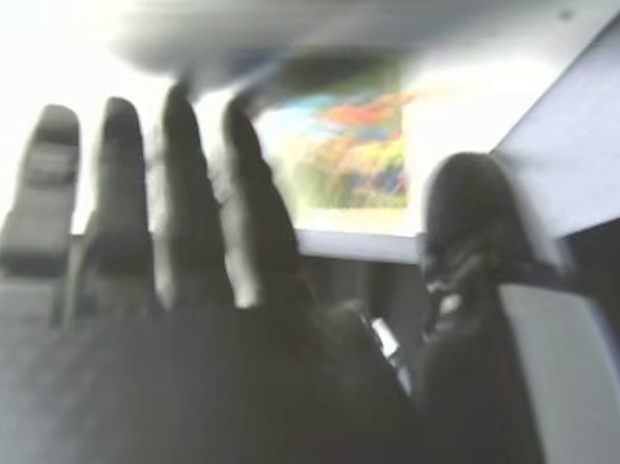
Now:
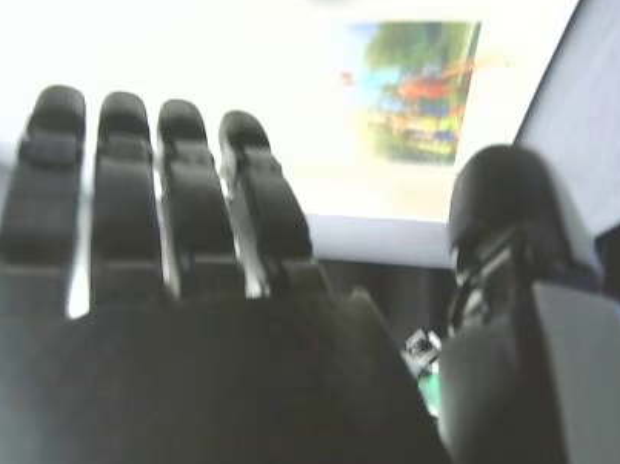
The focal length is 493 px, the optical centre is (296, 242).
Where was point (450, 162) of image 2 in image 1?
[403, 182]
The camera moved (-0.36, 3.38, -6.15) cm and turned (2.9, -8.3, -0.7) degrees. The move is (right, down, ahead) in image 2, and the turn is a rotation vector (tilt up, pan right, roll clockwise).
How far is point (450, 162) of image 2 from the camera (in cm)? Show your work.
Match in image 1: (403, 182)
Lens distortion: small
Without the rotation = (403, 182) rotated by (-2.9, 8.3, 0.7) degrees = (481, 207)
Disparity in y = 207 - 162 = 45 px
Pixels from centre = 207 - 242 = -35 px
Depth = (focal length * move down - pixels from centre * move ahead) / disparity = (493 * 3.38 - (-35) * (-6.15)) / 45 = (1666.34 - 215.25) / 45 = 1451.09 / 45 = 32.2 cm
